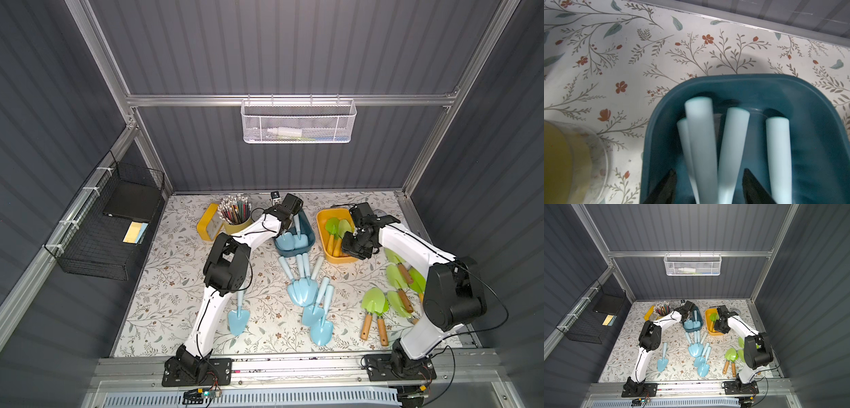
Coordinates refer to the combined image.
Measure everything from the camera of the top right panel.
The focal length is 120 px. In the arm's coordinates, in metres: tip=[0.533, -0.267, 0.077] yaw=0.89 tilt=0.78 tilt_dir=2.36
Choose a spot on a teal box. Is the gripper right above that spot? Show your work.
Teal box: at (806, 103)
Where the gripper would land: (704, 164)
Error right in the picture ≈ 0.096 m
Error up in the picture ≈ 0.057 m
Picture right, in the arm's axes = (cos(yaw), sin(yaw)) = (cos(0.89), sin(0.89)) = (0.629, 0.777)
Picture up, in the arm's axes = (-sin(yaw), cos(yaw)) = (-0.777, 0.629)
Move = error right · picture right + error up · picture up = 0.096 · (0.629, 0.777) + 0.057 · (-0.777, 0.629) = (0.016, 0.110) m
Target = tip + move = (0.533, -0.267) + (0.016, 0.110) = (0.549, -0.157) m
Distance to move = √(0.016² + 0.110²) = 0.111 m
Lined up (within 0.02 m)? 0.111 ≥ 0.02, so no
